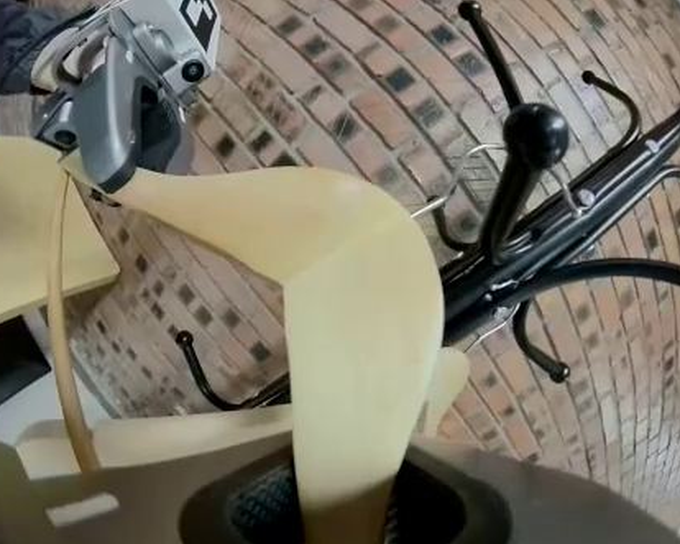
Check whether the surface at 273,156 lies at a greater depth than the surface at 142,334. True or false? False.
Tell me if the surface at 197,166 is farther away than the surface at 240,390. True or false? False.
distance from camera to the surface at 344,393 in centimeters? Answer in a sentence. The depth of the surface at 344,393 is 7.6 cm.
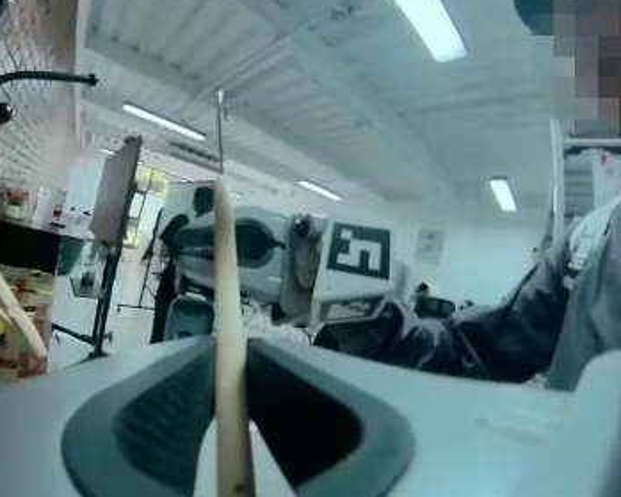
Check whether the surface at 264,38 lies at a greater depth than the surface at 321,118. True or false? False.
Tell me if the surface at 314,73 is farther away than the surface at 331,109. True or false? False.
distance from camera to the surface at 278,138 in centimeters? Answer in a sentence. The depth of the surface at 278,138 is 355.3 cm.
